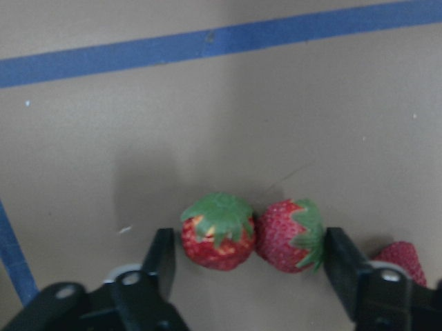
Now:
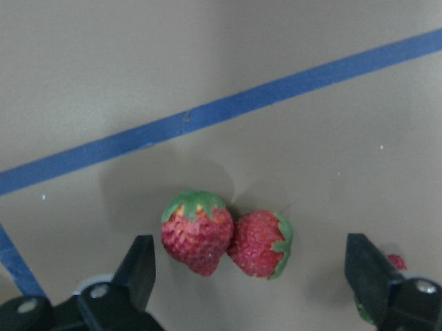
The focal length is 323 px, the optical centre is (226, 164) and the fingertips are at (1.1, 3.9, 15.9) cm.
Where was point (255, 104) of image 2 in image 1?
[288, 37]
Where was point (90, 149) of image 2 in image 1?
[91, 54]
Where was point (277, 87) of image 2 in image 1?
[316, 21]
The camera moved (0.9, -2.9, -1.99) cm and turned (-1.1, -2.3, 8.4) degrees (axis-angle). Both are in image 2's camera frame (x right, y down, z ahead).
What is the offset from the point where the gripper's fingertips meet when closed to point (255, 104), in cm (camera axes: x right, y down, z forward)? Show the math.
In image 1: (288, 37)
Lens distortion: small
Corrected for the turn = (288, 37) rotated by (1.1, 2.3, -8.4) degrees = (282, 20)
Shift in y = 20 - 104 = -84 px
Pixels from centre = 20 - 164 = -144 px
Depth = (focal length · move down - pixels from centre · move ahead) / shift = (323 · (-2.9) - (-144) · (-1.99)) / (-84) = (-936.7 - 286.56) / (-84) = -1223.26 / (-84) = 14.6 cm
Right of the camera = (x - centre x) · depth / focal length = (255 - 226) · 14.6 / 323 = 1.3 cm
Down from the camera = (y - centre y) · depth / focal length = (104 - 164) · 14.6 / 323 = -2.7 cm
From the fingertips = (right, down, depth) - fingertips = (1.3, -2.7, 14.6) - (1.1, 3.9, 15.9) = (0.2, -6.6, -1.3) cm
Would closing now pinch that exact spot? no
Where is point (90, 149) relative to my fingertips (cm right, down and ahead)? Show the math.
In image 1: (91, 54)
Lens distortion: small
Corrected for the turn = (91, 54) rotated by (1.1, 2.3, -8.4) degrees = (90, 69)
Shift in y = 69 - 149 = -80 px
Pixels from centre = 69 - 164 = -95 px
Depth = (focal length · move down - pixels from centre · move ahead) / shift = (323 · (-2.9) - (-95) · (-1.99)) / (-80) = (-936.7 - 189.05) / (-80) = -1125.75 / (-80) = 14.1 cm
Right of the camera = (x - centre x) · depth / focal length = (90 - 226) · 14.1 / 323 = -5.9 cm
Down from the camera = (y - centre y) · depth / focal length = (149 - 164) · 14.1 / 323 = -0.7 cm
From the fingertips = (right, down, depth) - fingertips = (-5.9, -0.7, 14.1) - (1.1, 3.9, 15.9) = (-7.0, -4.6, -1.8) cm
Would closing now pinch that exact spot? no
